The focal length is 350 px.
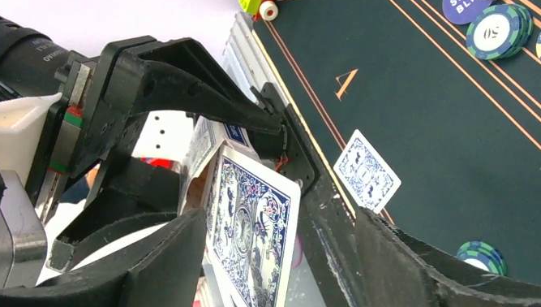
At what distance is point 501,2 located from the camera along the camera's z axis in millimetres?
271

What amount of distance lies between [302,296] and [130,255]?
17.54 inches

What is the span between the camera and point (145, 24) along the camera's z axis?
0.648 meters

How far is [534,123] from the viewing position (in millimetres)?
250

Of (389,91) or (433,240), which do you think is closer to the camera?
(433,240)

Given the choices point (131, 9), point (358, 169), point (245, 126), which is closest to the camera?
point (245, 126)

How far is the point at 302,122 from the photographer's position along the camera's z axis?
0.504 m

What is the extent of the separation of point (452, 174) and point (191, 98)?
0.795ft

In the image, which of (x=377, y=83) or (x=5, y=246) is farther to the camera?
(x=377, y=83)

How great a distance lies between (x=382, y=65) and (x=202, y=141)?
9.89 inches

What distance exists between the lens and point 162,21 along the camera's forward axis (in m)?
0.655

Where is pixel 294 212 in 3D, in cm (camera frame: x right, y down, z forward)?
(0.8, 2.0, 12.1)

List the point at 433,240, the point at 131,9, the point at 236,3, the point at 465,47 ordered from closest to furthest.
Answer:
the point at 465,47
the point at 433,240
the point at 131,9
the point at 236,3

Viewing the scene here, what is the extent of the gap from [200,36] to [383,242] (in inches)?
26.51

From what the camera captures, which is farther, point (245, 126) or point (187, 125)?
point (187, 125)

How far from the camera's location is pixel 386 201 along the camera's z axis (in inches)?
14.48

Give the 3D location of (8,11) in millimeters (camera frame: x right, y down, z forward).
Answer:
(-404, -218, 560)

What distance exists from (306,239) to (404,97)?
0.770ft

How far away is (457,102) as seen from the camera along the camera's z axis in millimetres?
302

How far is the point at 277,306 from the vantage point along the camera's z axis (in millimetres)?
122

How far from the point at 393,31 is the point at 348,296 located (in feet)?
0.988

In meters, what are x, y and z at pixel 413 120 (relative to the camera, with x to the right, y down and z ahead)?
(0.140, -0.032, 0.341)

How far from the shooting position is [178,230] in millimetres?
110
